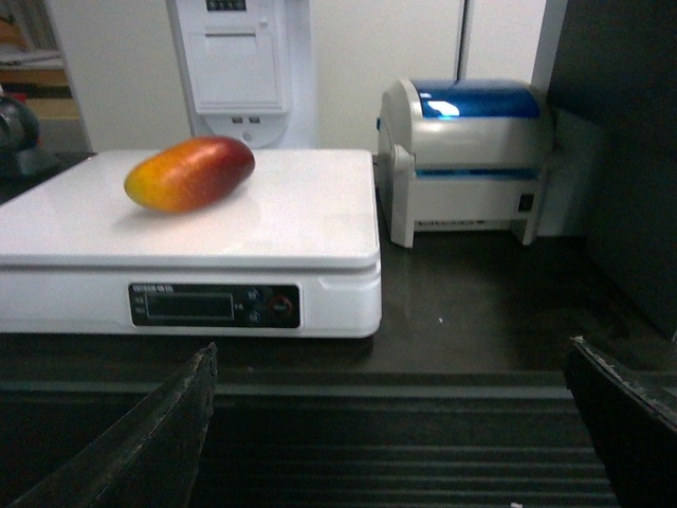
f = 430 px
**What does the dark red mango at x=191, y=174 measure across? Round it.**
6 centimetres wide.

